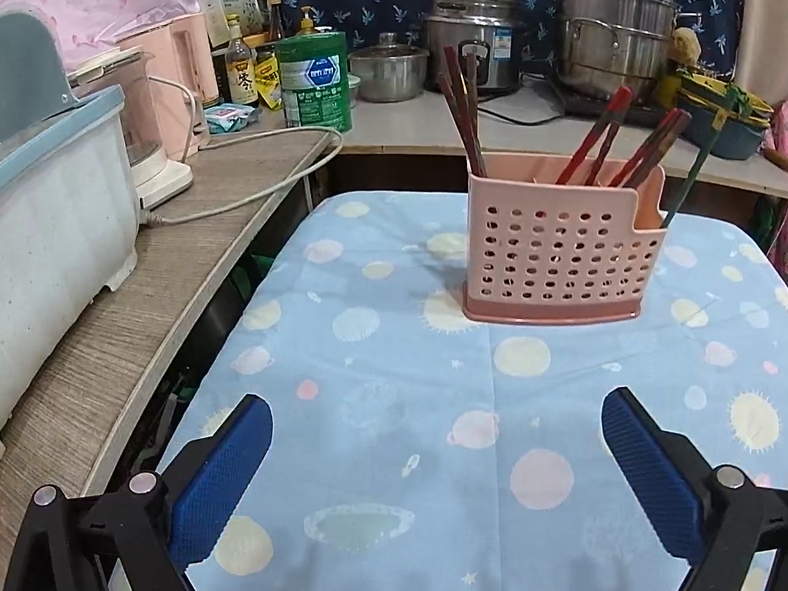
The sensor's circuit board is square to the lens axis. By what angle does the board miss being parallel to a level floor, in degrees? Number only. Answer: 48
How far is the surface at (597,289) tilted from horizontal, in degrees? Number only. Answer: 89
